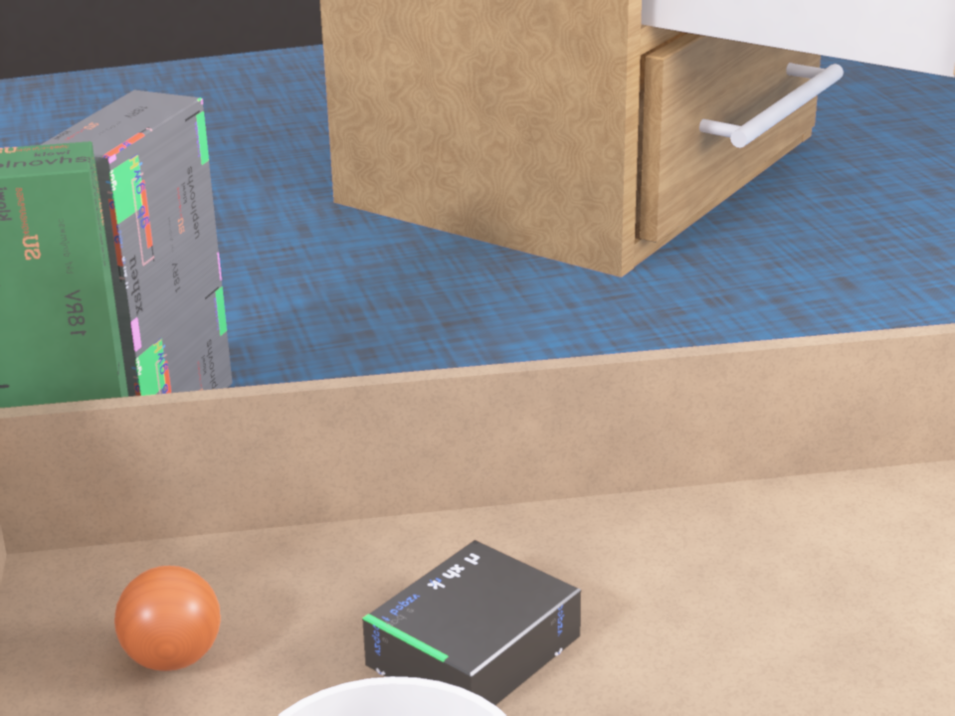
> Estimate depth: the box near (474, 624). Tell me briefly.
Somewhere near 64.4 cm.
> Estimate depth: the ball near (167, 618). Tell me briefly.
Somewhere near 63.8 cm.
> Estimate depth: the spot at (714, 471). Tell me briefly.
Somewhere near 77.5 cm.
> Estimate depth: the spot at (171, 158). Tell me briefly.
Somewhere near 78.4 cm.
> Estimate depth: the spot at (515, 124). Tell me briefly.
Somewhere near 98.9 cm.
> Estimate depth: the spot at (241, 712). Tell me briefly.
Somewhere near 63.9 cm.
> Guess how far the spot at (484, 397) is from the lens. Tell me briefly.
That's 73.6 cm.
> How far from the camera would you say the spot at (274, 403) is? Tell me briefly.
Its depth is about 72.2 cm.
